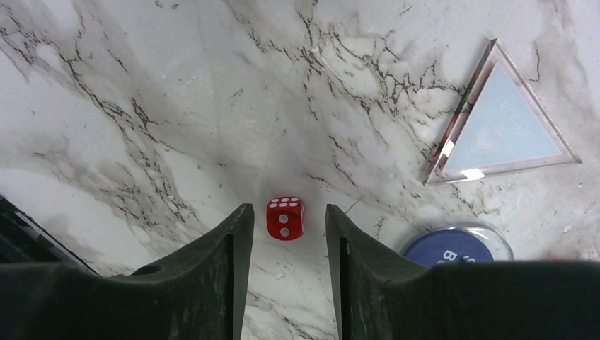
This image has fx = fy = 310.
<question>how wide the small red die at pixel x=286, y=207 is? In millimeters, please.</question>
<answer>18</answer>
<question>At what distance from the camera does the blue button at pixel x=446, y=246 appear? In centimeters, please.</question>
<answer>15.5</answer>
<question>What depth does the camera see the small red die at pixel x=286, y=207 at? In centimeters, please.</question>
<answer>15.2</answer>
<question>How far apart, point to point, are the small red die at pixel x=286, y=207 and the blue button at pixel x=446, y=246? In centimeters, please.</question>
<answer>8.4</answer>
